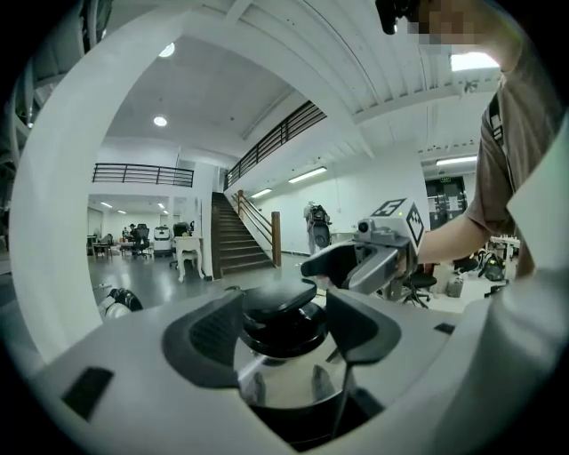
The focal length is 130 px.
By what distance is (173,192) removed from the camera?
444.2cm

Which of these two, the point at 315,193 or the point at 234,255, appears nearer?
the point at 234,255

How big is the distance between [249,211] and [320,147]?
9.219 feet

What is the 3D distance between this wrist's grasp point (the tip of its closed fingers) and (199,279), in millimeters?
2636

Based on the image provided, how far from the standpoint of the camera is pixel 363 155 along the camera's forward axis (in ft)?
8.852

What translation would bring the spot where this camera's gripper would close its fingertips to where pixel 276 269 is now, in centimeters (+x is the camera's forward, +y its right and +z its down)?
(267.7, -20.1, 89.0)

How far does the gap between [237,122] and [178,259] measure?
19.667 feet

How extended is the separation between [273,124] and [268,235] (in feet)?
15.236

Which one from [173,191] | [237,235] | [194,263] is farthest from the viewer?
[173,191]

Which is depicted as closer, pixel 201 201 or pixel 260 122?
pixel 201 201

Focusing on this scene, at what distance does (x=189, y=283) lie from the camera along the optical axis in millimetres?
1865

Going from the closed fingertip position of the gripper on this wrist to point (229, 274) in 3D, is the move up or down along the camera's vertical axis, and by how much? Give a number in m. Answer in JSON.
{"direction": "down", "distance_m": 0.877}

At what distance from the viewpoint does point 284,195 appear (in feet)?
15.409

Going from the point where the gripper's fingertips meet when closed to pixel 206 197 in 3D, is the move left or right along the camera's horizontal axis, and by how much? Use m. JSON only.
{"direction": "left", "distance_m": 1.388}

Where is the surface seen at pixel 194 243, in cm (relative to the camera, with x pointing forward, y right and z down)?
(206.3, -158.7, 31.4)

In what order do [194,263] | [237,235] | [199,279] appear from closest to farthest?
[199,279]
[194,263]
[237,235]

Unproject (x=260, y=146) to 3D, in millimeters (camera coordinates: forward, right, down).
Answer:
(3887, -804, -2580)

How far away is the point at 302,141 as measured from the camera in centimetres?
250.1

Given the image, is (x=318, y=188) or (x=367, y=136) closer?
(x=367, y=136)

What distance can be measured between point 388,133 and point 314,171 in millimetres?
1785

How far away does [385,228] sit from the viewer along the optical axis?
0.168m

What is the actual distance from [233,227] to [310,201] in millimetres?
2420

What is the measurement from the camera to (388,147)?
2.252 metres

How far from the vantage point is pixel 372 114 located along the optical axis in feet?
4.571

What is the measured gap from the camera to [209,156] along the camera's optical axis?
5683 mm

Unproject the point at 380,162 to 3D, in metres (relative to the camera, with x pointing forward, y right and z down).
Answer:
(2.434, 2.115, -1.425)

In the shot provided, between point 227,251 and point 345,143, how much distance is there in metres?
3.495
